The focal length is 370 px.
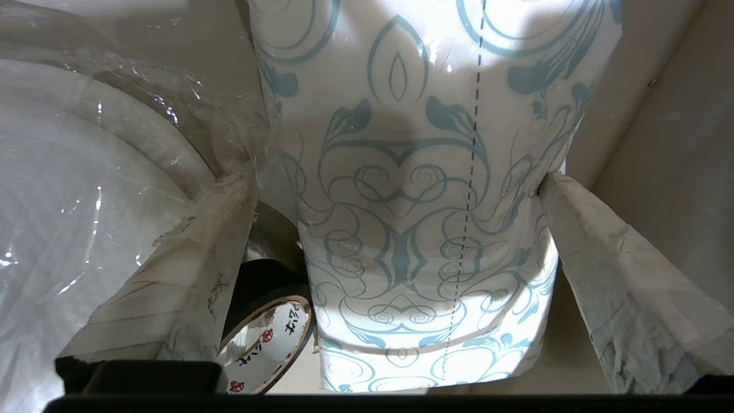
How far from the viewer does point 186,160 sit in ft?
0.446

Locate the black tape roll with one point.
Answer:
(269,339)
